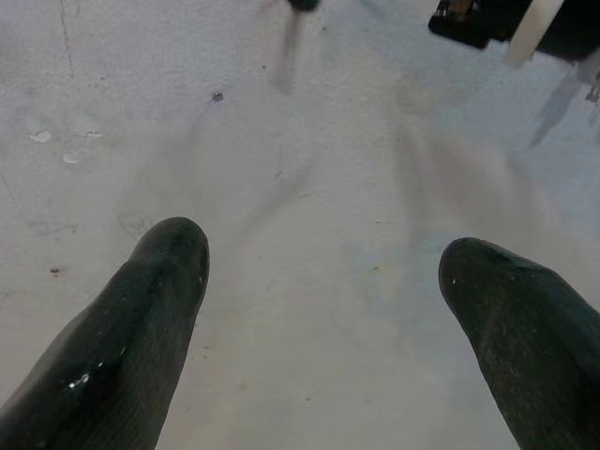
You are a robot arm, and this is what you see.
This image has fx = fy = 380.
**Give me the range from the camera to pixel (115, 72). (Unit: m) A rough figure will do. Answer in JSON.**
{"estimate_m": 0.29}

**Which object lies further away from the lens, pixel (333, 226) or pixel (112, 52)? Answer in JSON.**
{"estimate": "pixel (333, 226)"}

**Can you tell how much farther the camera is from pixel (263, 323) than from pixel (387, 16), in m? A rough figure will do. Answer in JSON.**
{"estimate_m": 0.17}

